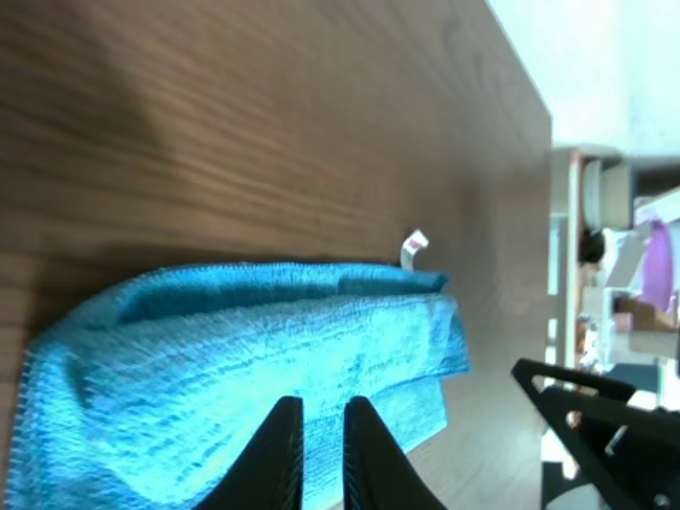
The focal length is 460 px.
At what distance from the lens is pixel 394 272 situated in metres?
0.31

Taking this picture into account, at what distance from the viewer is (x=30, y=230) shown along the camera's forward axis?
13.0 cm

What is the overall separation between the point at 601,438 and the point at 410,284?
0.14 metres

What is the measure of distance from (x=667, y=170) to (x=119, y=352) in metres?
1.57

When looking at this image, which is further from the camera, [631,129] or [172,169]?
[631,129]

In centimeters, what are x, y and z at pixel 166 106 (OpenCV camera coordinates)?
(-6.5, -5.5, 16.9)

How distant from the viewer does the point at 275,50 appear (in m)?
0.22

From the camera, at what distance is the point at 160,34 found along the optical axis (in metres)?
0.17

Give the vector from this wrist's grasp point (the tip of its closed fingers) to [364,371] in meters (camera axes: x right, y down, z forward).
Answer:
(0.019, 0.031, 0.161)

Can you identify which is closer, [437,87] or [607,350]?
[437,87]

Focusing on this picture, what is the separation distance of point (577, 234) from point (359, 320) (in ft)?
3.58

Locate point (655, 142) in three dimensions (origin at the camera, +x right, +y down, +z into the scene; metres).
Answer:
(0.733, -0.263, 1.098)

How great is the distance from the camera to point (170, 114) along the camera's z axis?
170 mm

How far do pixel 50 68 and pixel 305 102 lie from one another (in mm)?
128

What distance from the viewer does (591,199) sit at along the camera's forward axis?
121.8 cm

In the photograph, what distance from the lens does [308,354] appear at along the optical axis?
0.20 metres

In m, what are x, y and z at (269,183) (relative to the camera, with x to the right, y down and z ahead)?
(-0.034, -0.034, 0.218)

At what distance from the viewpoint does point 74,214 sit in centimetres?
14.0

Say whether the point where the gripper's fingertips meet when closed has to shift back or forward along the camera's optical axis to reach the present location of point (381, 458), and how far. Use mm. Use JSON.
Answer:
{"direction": "back", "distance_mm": 28}

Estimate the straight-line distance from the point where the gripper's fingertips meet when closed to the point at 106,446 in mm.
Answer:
72

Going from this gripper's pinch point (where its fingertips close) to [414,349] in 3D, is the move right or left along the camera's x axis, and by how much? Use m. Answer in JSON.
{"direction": "right", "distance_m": 0.054}

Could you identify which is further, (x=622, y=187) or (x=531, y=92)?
(x=622, y=187)

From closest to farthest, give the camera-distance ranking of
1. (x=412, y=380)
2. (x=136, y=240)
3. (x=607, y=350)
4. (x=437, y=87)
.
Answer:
(x=136, y=240)
(x=412, y=380)
(x=437, y=87)
(x=607, y=350)

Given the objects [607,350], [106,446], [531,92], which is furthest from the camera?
[607,350]

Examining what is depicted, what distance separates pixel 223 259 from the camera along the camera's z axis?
193mm

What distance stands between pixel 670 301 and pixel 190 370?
1934 mm

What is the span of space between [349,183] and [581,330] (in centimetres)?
106.9
